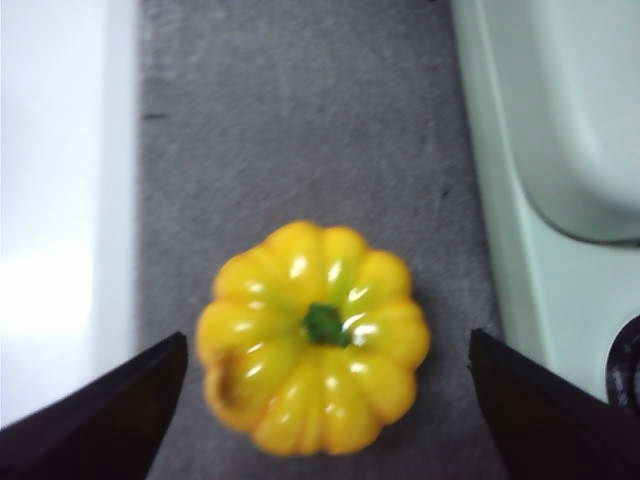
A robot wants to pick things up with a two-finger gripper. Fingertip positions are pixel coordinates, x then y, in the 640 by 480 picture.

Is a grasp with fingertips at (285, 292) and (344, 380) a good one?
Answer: No

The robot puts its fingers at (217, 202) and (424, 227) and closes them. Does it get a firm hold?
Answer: No

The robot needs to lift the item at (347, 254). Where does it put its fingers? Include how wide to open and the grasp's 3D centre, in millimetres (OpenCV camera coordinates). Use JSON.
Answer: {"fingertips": [[246, 239], [387, 441]], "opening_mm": 90, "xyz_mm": [-5, 36, 168]}

